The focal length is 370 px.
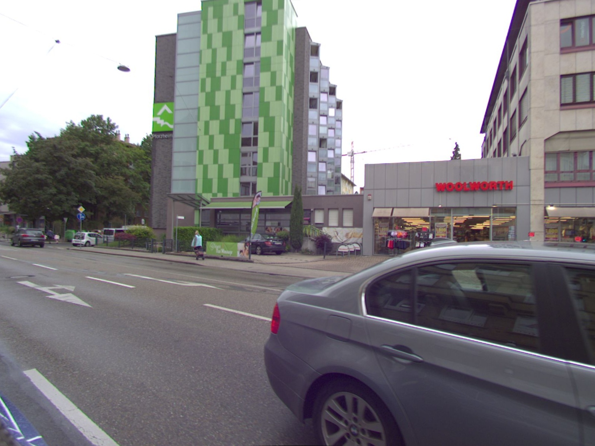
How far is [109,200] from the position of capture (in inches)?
2168

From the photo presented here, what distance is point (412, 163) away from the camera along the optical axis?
22.5m

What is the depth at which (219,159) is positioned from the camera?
33.4 meters

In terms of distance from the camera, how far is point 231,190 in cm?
3298

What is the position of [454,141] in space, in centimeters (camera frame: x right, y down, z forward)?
(2836, -1426, 6680)

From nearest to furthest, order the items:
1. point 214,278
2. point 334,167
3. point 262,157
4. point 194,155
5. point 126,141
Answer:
point 214,278 → point 262,157 → point 194,155 → point 334,167 → point 126,141

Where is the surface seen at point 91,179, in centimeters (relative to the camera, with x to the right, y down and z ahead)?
(-2857, -584, 5149)

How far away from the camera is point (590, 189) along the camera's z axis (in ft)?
62.5

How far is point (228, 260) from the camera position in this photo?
21.5 meters

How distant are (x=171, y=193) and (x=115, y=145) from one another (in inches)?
1425

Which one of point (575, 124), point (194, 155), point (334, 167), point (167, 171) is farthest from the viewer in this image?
point (334, 167)

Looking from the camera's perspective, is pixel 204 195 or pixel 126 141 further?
pixel 126 141

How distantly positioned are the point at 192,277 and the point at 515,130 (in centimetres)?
2284

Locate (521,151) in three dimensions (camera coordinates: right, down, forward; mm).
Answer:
(14022, -4386, 23256)

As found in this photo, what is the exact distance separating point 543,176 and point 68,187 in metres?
51.8

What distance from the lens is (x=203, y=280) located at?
11.5 meters

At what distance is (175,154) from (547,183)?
96.3 feet

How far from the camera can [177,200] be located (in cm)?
3119

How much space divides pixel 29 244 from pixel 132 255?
13.4m

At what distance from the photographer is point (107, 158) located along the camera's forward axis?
59.2 metres

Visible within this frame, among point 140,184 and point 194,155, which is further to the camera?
point 140,184

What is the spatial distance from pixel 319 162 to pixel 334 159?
5408mm

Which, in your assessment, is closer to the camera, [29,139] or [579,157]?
[579,157]
